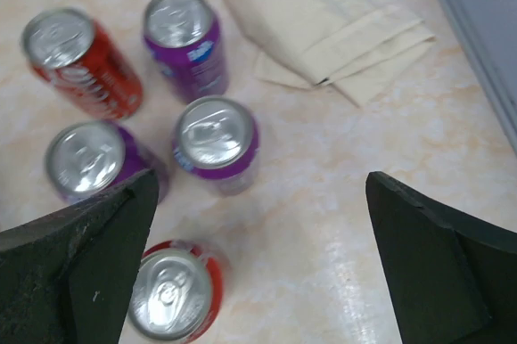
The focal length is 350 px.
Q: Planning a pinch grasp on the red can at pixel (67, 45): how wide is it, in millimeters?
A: about 59 mm
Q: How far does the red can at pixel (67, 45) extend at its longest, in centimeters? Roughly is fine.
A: about 12 cm
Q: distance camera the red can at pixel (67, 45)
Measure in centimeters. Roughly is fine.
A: about 26 cm
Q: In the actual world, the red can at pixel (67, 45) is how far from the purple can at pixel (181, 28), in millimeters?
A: about 87 mm
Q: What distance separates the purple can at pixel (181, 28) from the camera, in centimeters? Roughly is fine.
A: about 27 cm
